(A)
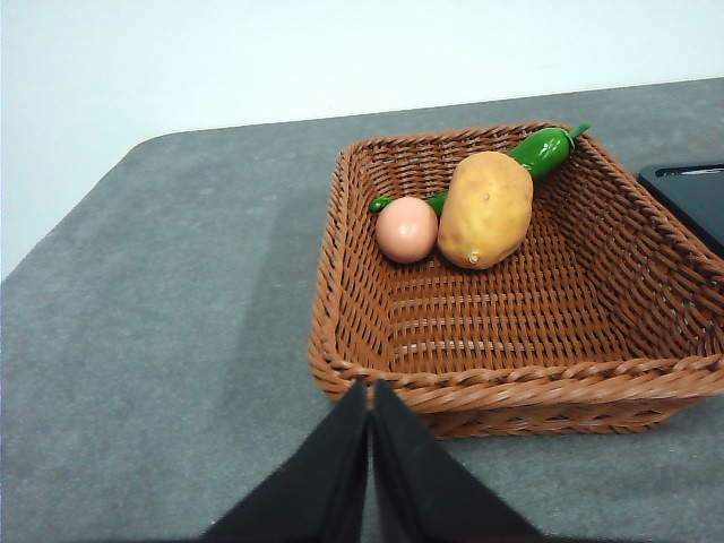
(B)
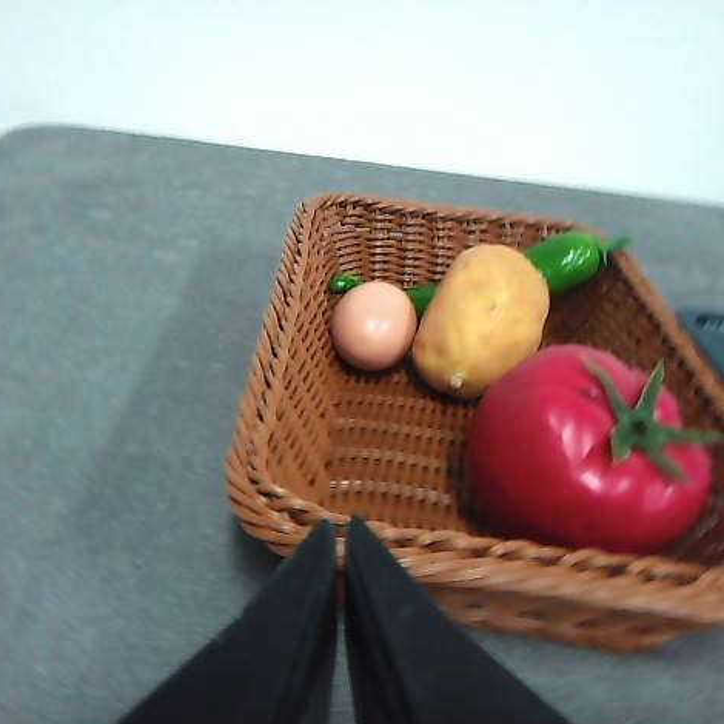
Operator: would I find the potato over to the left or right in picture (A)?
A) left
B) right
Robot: B
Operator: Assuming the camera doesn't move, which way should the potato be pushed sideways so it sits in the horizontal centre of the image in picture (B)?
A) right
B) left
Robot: B
